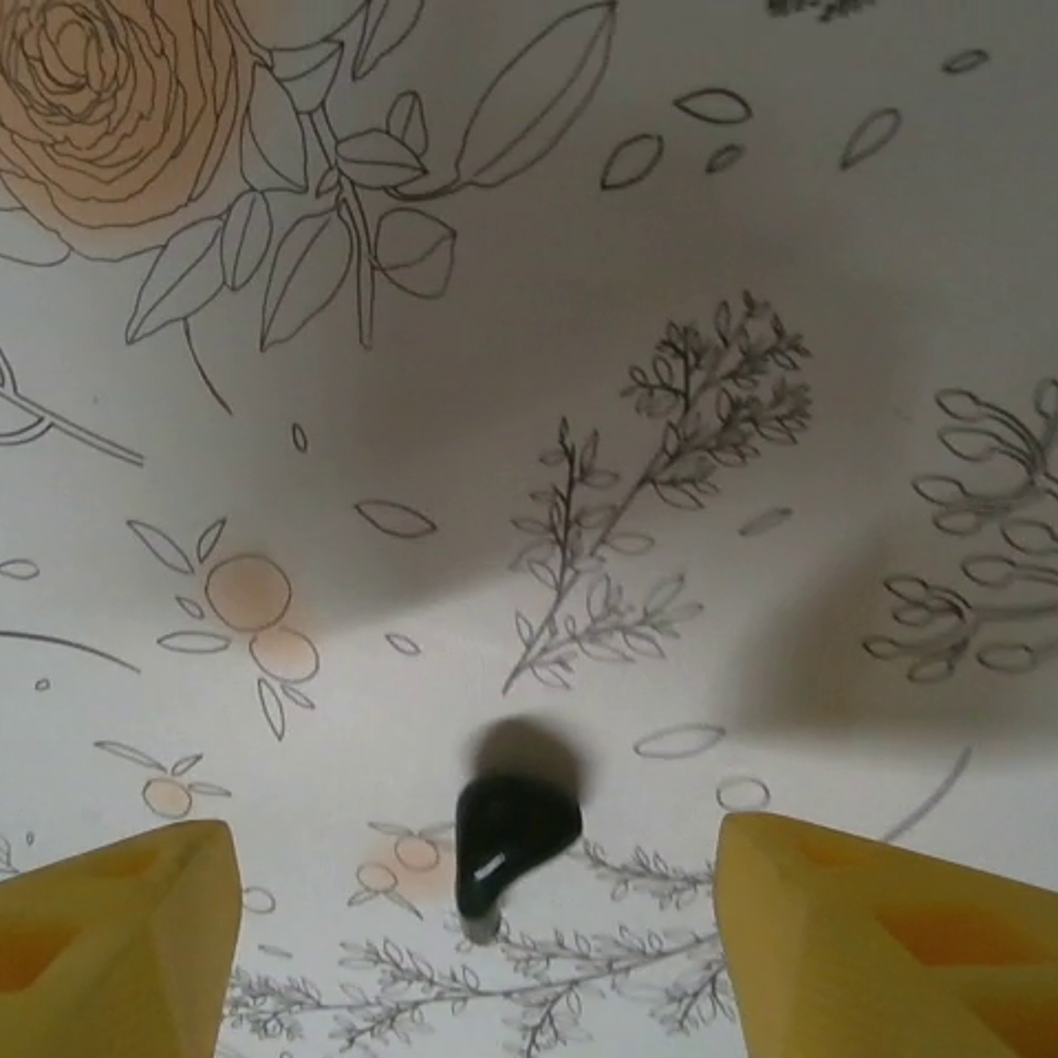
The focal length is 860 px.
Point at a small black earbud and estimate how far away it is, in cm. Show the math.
Location: (516, 821)
Edges: (457, 890), (546, 783)
Span in pixels = √((546 − 457)² + (890 − 783)²) = 139 px
True span ≈ 1.8 cm
Distance from the camera = focal length × true span ÷ span in pixels = 860 × 1.8 ÷ 139 = 11.1 cm
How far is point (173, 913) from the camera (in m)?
0.075
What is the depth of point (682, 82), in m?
0.079
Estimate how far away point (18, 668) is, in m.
0.130
